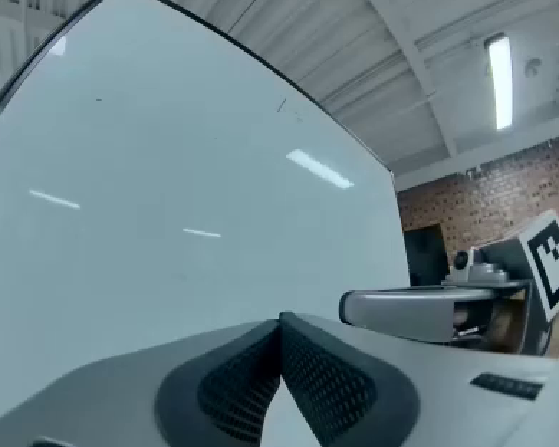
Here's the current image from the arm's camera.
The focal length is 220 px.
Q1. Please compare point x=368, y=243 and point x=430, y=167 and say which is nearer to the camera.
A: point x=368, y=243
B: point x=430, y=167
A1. A: point x=368, y=243

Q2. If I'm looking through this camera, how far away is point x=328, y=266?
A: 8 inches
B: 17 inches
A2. B: 17 inches

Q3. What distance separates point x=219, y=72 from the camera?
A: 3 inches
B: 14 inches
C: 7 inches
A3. B: 14 inches

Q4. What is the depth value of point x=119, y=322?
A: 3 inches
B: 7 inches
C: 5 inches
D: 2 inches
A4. B: 7 inches

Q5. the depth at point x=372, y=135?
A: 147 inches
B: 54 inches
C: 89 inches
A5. C: 89 inches

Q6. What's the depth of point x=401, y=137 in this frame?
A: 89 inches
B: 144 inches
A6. A: 89 inches

